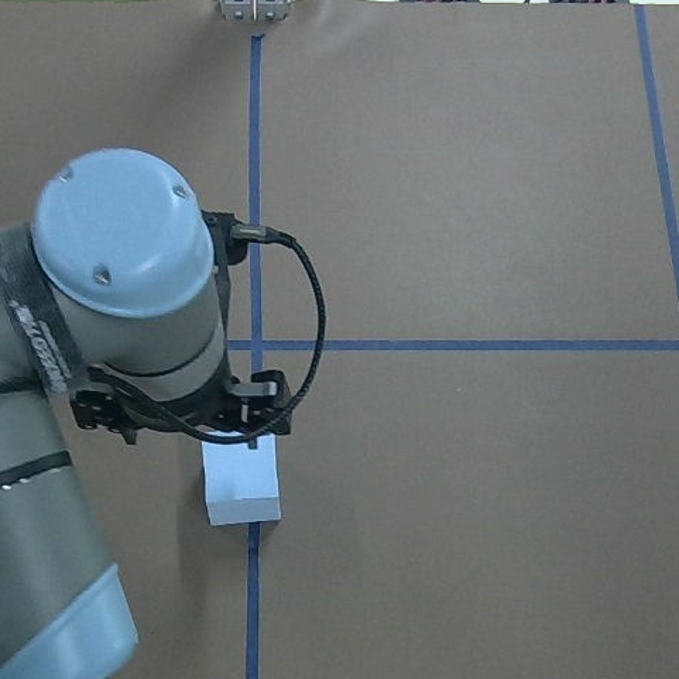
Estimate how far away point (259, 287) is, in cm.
92.2
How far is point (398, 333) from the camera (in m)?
0.902
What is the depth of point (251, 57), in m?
1.018
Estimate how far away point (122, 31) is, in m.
1.027
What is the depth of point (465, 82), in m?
1.013
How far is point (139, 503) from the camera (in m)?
0.849
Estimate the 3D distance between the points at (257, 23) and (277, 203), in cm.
21.9
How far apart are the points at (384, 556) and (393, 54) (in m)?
0.539
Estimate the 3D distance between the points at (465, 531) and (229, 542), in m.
0.200
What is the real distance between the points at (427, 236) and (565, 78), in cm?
24.8
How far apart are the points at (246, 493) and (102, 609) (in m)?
0.324
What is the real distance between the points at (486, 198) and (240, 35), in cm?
31.0
